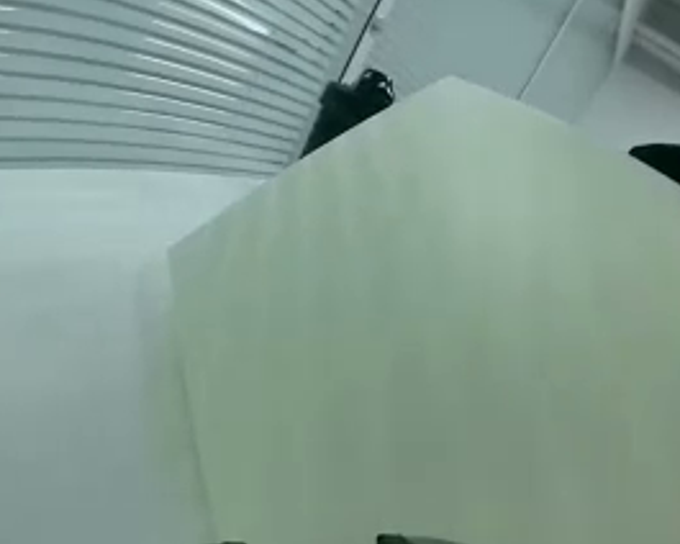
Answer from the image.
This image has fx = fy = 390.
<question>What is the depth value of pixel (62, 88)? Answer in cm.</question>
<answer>34.7 cm</answer>
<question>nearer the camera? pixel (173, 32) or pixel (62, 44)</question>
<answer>pixel (62, 44)</answer>
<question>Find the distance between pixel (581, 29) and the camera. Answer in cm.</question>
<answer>165.2 cm</answer>
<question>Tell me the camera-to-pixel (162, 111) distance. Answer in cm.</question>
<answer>46.5 cm</answer>
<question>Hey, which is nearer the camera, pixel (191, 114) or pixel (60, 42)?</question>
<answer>pixel (60, 42)</answer>
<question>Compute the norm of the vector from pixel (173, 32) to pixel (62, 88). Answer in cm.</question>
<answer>14.6 cm</answer>
